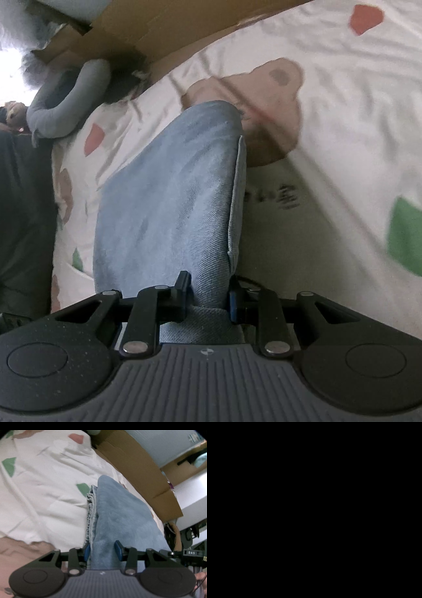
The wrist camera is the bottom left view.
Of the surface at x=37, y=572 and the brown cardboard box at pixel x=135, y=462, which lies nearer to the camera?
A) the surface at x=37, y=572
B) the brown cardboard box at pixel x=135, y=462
A)
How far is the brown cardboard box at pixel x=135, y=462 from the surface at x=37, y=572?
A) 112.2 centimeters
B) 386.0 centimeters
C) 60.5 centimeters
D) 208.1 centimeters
C)
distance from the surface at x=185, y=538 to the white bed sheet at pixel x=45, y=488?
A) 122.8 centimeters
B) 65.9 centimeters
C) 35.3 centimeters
A)
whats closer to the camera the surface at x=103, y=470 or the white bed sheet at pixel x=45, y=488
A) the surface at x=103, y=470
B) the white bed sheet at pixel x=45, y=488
B)
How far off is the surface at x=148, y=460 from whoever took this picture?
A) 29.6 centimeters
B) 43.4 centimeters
B)
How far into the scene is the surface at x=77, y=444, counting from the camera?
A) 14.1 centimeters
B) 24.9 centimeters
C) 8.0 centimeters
B)
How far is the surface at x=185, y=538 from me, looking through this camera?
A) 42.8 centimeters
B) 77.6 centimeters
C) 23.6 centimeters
B)
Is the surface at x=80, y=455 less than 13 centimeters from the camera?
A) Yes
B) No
B)
